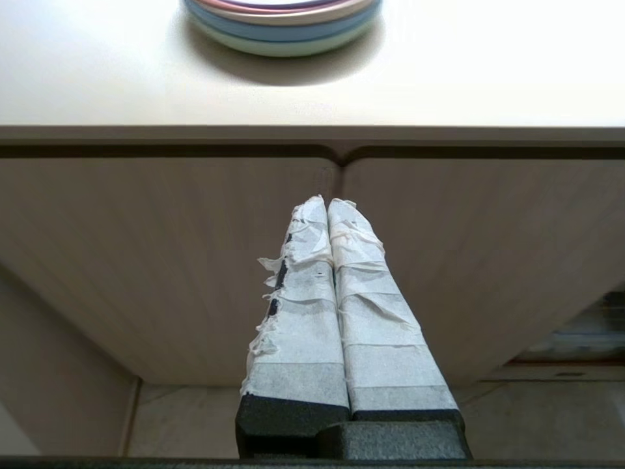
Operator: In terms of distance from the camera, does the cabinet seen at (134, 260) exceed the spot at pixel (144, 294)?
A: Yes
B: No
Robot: B
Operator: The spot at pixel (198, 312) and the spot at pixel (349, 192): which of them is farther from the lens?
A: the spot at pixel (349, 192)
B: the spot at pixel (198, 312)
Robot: B
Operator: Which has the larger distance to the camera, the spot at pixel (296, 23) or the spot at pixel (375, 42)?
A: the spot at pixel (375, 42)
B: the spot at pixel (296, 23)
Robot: A
